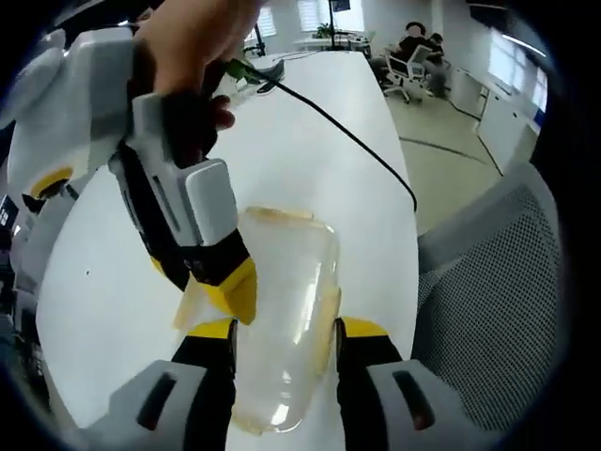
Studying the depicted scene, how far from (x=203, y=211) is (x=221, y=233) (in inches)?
0.52

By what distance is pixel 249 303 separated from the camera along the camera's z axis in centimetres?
11.5

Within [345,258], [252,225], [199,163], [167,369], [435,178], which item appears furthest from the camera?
[435,178]

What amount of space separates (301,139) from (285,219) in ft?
0.602

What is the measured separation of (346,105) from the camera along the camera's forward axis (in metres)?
0.423

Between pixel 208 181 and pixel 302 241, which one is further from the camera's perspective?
pixel 302 241

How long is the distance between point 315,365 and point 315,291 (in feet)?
0.263

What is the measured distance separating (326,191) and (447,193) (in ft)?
5.057

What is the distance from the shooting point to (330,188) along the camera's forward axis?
278 mm

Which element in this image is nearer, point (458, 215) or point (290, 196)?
point (458, 215)

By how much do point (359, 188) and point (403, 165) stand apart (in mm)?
102

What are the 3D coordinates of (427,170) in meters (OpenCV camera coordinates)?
(1.131, -0.488, 1.387)

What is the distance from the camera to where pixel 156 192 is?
0.231ft

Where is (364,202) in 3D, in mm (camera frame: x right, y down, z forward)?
(93, -34, 258)

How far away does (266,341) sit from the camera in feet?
0.591

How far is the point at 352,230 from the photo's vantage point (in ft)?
0.781

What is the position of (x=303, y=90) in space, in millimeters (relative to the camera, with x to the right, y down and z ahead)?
(24, -420, 508)

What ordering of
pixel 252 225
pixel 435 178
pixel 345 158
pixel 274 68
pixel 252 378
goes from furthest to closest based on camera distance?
pixel 435 178 → pixel 274 68 → pixel 345 158 → pixel 252 225 → pixel 252 378

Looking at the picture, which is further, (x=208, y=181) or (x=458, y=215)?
(x=458, y=215)

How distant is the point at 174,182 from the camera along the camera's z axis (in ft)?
0.209

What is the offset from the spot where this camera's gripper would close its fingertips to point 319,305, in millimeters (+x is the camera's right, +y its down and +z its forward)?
(27, 31, 70)

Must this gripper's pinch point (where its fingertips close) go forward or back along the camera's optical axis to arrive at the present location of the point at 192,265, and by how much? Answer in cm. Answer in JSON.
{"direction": "back", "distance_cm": 3.3}

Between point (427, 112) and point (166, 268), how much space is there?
3082 millimetres

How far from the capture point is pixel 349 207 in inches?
10.10

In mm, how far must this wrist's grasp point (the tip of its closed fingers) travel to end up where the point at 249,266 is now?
41

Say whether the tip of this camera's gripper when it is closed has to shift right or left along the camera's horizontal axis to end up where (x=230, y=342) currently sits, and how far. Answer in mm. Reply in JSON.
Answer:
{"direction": "left", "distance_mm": 29}

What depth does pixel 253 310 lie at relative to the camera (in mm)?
120
